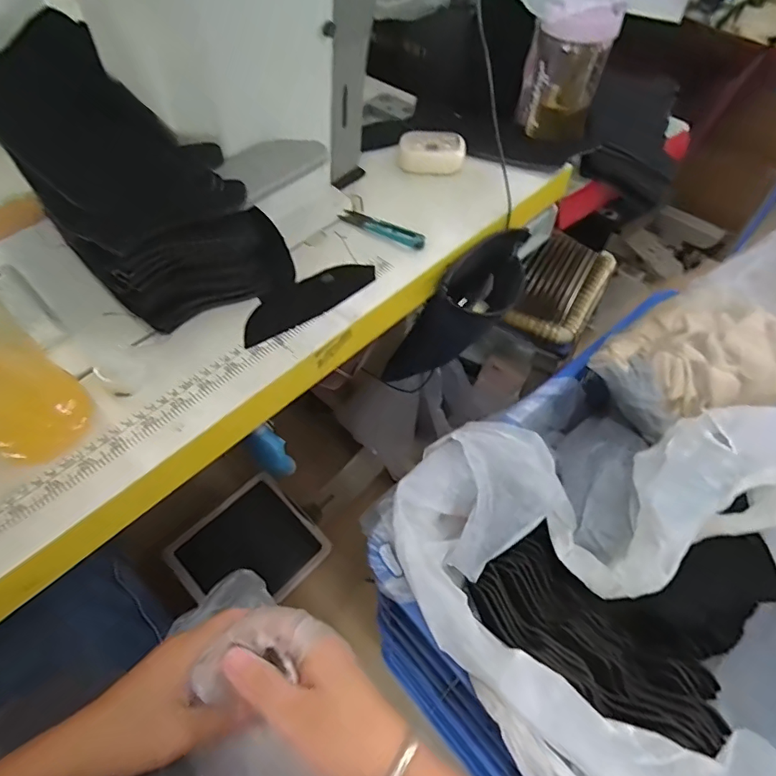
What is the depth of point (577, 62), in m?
0.555
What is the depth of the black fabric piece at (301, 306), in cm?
46.5
